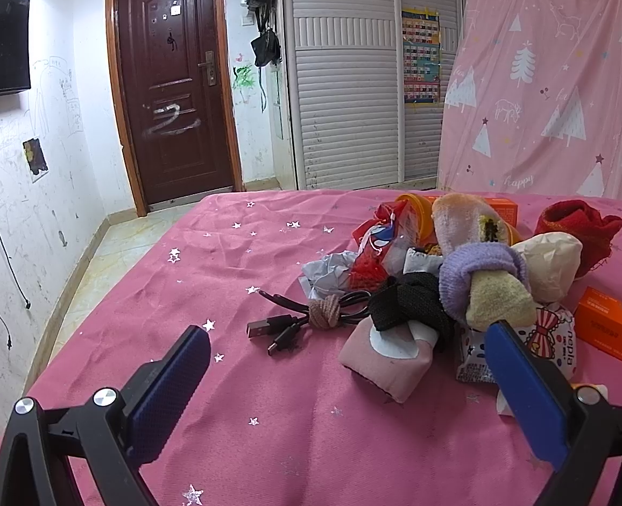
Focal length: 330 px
Query: What's the camera's distance to the red sock at pixel (580, 226), in centimeters? Answer in JSON.
Result: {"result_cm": 15.3}
Query: What is the depth value of the point at (400, 174), in centimeters? Answer in JSON.
Result: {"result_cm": 222.0}
Query: What's the distance between the pink pouch at pixel (389, 355) and the crumpled grey wrapper at pixel (330, 274), in centimeters? Answer in JSON.
Result: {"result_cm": 7.9}
Query: what is distance of the pink pouch at pixel (389, 355) to the camera
Answer in centimeters. Answer in JSON.
Result: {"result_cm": 13.8}
Query: How far off is the crumpled grey wrapper at pixel (330, 274) from whoever took this picture, in centimeters? Answer in JSON.
Result: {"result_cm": 20.7}
Query: I want to know how far the crumpled cream paper ball at pixel (550, 264) is from the camera. Answer in centimeters. Answer in JSON.
Result: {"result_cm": 14.7}
Query: How far does the pink star-print tablecloth at pixel (322, 460) lie from the point of view of this shot, in centimeters? Answer in JSON.
Result: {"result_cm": 12.1}
Query: How far into the scene is the point at (100, 210), counting from the camera, in centimeters? Answer in JSON.
Result: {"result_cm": 219.6}
